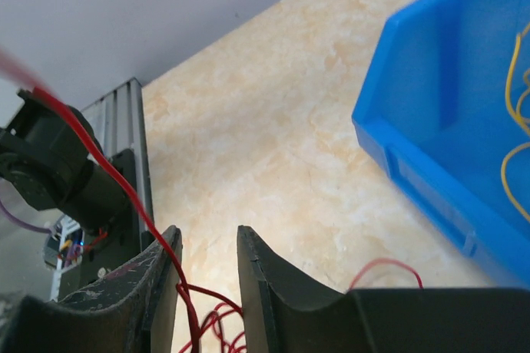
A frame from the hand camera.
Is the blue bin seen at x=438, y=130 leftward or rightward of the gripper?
right
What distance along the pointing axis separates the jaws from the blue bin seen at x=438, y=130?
around 12 cm
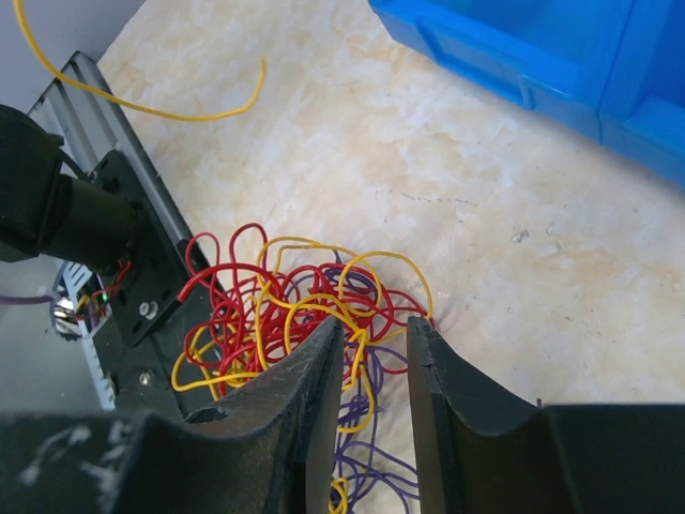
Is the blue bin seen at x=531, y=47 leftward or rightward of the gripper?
right
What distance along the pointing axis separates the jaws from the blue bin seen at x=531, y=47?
around 13 cm
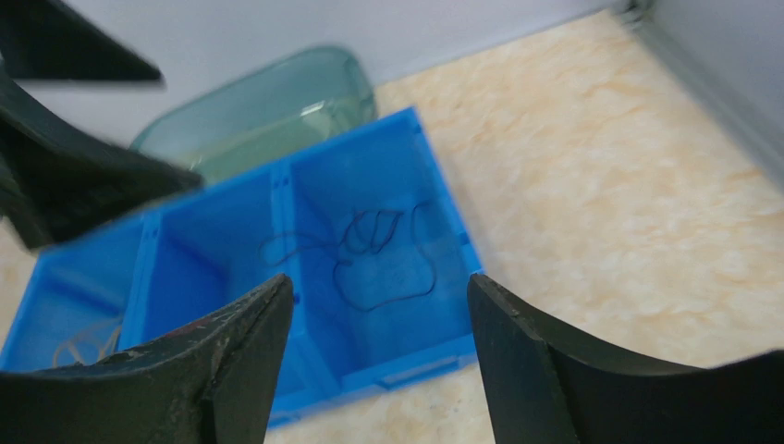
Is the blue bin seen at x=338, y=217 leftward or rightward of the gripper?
left
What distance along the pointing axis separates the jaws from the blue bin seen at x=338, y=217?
around 24 cm
